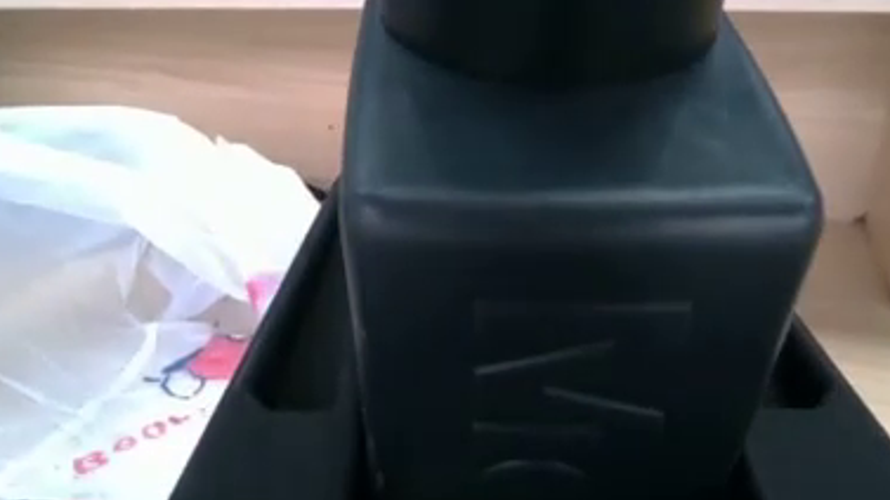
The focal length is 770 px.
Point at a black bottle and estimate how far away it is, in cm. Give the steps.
Pixel: (584, 201)
Opposite edges: (345, 163), (806, 163)
Size in the image = 806 - 345 = 461 px
True size ≈ 3.6 cm
Depth = focal length × true size / size in the image = 770 × 3.6 / 461 = 6.0 cm
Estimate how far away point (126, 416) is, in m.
0.375
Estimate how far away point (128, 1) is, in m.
0.473
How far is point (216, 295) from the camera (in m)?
0.435
